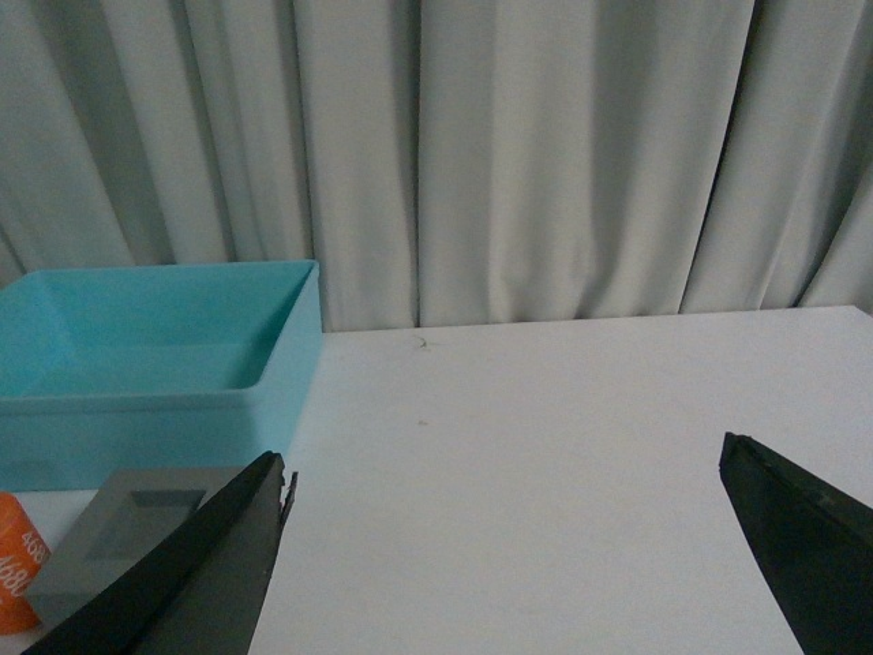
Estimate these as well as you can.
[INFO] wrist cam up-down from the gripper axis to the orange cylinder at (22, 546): Down by 8.4 inches
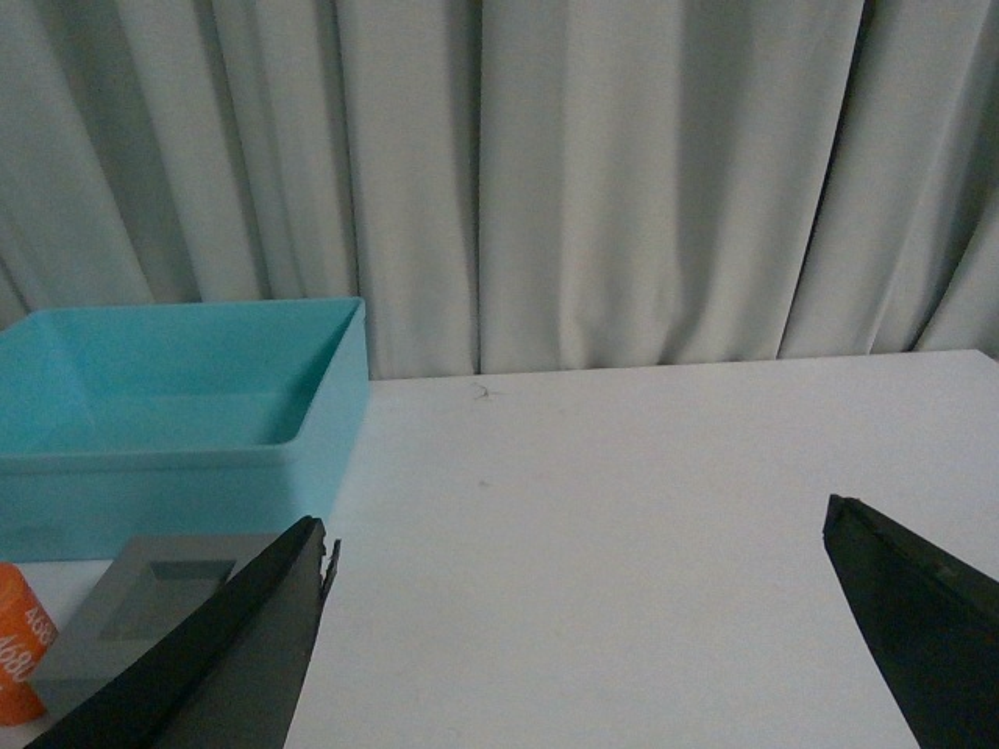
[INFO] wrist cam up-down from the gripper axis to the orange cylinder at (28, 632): Down by 8.6 inches
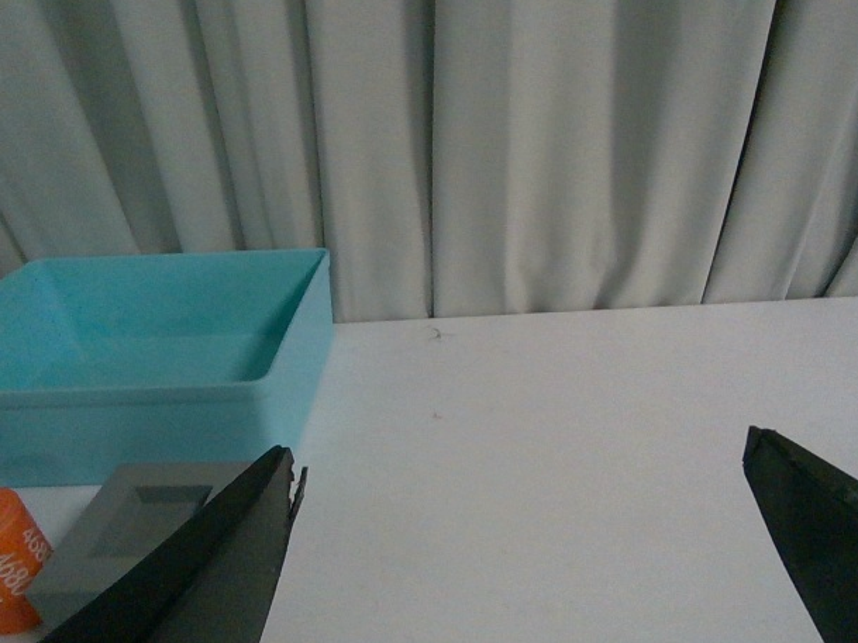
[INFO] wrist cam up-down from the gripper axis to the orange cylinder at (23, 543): Down by 8.4 inches
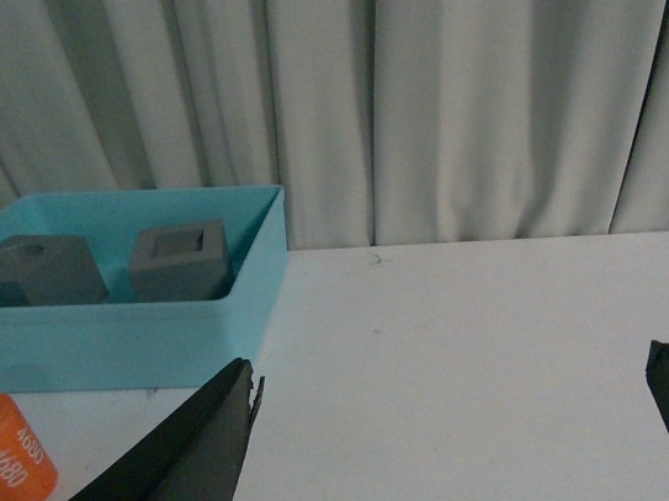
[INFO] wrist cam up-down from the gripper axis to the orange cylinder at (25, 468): Down by 9.2 inches
